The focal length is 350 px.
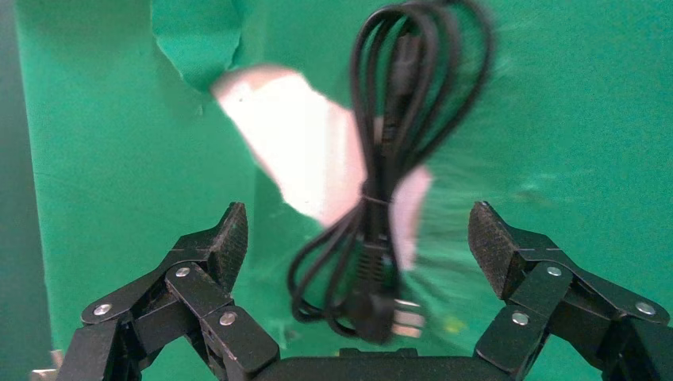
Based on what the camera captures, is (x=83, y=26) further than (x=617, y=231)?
Yes

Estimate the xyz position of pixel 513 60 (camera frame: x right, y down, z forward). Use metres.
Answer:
(0.088, -0.067, 0.171)

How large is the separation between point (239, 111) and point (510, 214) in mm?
179

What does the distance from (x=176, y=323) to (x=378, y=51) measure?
6.25 inches

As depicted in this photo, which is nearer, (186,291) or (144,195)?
(186,291)

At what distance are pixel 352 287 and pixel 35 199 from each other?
328 mm

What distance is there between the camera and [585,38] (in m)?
0.160

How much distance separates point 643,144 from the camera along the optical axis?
0.162 m

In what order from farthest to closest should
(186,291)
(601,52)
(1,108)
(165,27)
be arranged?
(1,108)
(165,27)
(601,52)
(186,291)

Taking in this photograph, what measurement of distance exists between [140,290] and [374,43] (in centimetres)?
15.8

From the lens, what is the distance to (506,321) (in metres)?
0.083

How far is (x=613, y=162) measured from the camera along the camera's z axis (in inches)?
6.60

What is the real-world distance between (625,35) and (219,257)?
199mm

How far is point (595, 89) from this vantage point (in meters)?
0.163

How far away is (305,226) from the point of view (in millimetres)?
235

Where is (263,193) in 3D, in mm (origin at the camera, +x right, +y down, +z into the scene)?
(-51, -1, 240)

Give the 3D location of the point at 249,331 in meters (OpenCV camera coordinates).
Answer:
(-0.021, 0.033, 0.082)

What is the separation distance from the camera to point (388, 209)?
19.5 cm

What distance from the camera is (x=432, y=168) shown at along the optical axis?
197 millimetres

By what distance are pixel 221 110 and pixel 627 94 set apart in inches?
8.97

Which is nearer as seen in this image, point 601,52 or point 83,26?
point 601,52

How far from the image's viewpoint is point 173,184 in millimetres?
267

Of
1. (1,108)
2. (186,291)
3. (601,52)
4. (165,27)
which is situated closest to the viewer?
(186,291)
